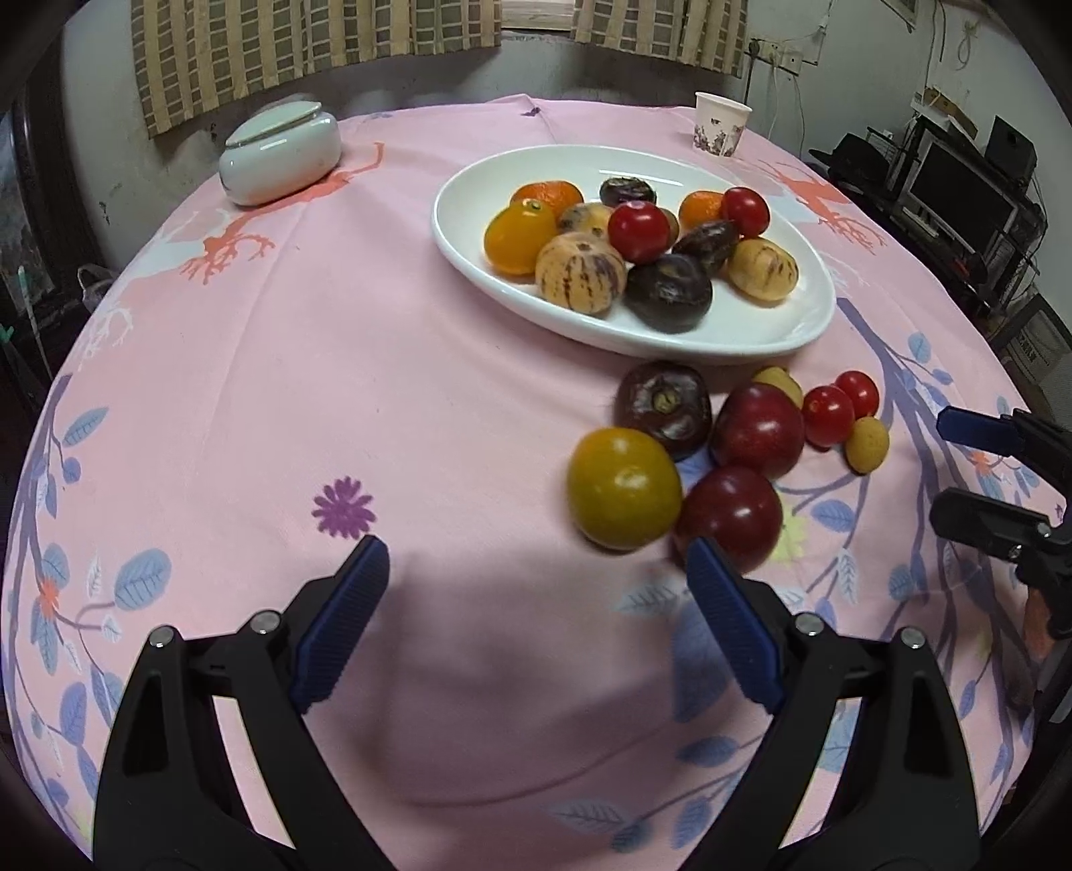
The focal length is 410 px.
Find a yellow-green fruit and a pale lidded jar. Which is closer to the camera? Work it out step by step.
Yellow-green fruit: at (624, 490), depth ≈ 12.1 cm
Pale lidded jar: at (282, 158), depth ≈ 27.1 cm
Depths: 12.1 < 27.1
Closer: yellow-green fruit
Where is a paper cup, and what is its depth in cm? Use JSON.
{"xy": [721, 124], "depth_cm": 35.3}
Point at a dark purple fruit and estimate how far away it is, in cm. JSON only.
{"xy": [664, 409], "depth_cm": 15.6}
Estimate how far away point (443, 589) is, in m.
0.129
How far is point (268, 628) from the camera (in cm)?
6.5
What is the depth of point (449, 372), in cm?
18.2
